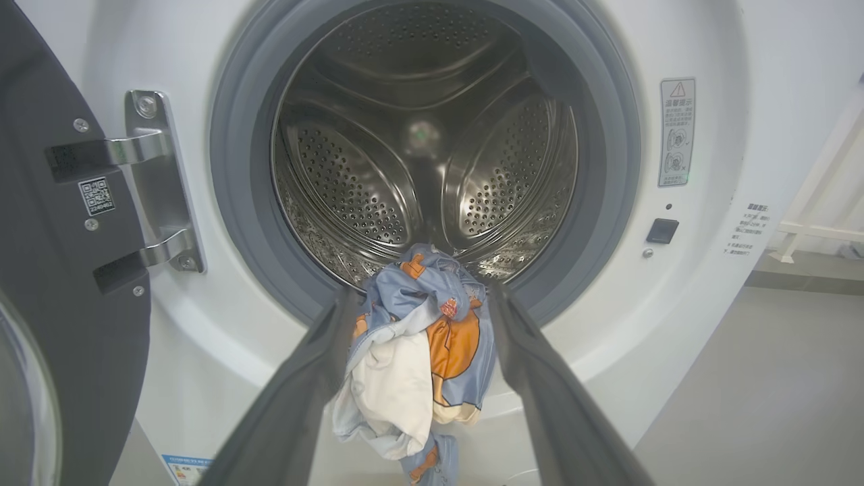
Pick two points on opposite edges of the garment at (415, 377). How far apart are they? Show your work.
Physical span ≈ 18.9 cm
Edge pixels: (392, 458), (450, 257)
Span in the image = √((450 - 392)² + (458 - 257)²) = 209 px
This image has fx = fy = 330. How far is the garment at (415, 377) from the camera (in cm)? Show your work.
Depth = focal length · physical span / span in the image = 330 · 18.9 / 209 = 29.8 cm
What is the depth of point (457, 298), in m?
0.31
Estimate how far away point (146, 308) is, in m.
0.23
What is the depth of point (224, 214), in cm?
24.8
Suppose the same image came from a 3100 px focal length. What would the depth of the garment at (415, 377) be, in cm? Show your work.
Depth = focal length · physical span / span in the image = 3100 · 18.9 / 209 = 280.3 cm
